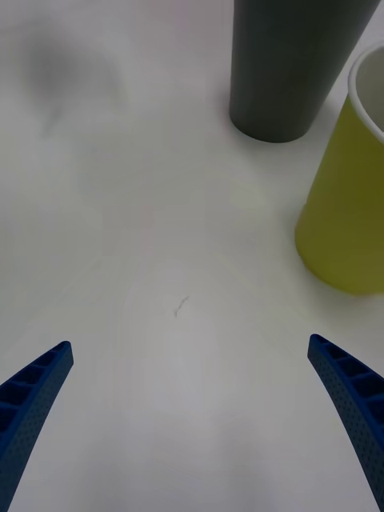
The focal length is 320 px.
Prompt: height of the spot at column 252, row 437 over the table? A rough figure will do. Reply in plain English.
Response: The spot at column 252, row 437 is 0 cm above the table.

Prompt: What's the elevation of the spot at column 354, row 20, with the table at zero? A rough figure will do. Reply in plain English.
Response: The spot at column 354, row 20 is 20 cm above the table.

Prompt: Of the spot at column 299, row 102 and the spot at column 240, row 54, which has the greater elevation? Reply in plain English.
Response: Of the spot at column 299, row 102 and the spot at column 240, row 54, the spot at column 240, row 54 is higher.

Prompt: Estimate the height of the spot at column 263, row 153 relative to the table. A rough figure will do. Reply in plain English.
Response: Measured up from the table, the spot at column 263, row 153 is at 0 cm.

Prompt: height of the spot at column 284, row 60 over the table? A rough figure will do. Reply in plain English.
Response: Measured up from the table, the spot at column 284, row 60 is at 15 cm.

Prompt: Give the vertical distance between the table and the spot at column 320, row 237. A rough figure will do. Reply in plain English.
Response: Relative to the table, the height of the spot at column 320, row 237 is 7 cm.

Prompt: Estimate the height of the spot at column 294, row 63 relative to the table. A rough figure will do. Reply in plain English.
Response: Measured up from the table, the spot at column 294, row 63 is at 14 cm.

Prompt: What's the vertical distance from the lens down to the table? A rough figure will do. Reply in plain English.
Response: The camera is 37 cm above the table.

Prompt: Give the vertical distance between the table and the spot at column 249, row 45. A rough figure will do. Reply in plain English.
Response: The spot at column 249, row 45 is 14 cm above the table.

